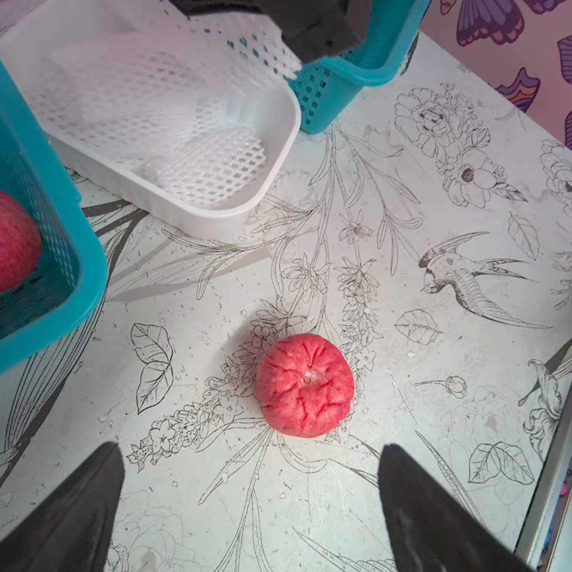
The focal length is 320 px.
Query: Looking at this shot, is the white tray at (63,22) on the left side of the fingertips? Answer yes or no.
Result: Yes
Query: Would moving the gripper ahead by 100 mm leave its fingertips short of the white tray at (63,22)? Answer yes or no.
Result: Yes
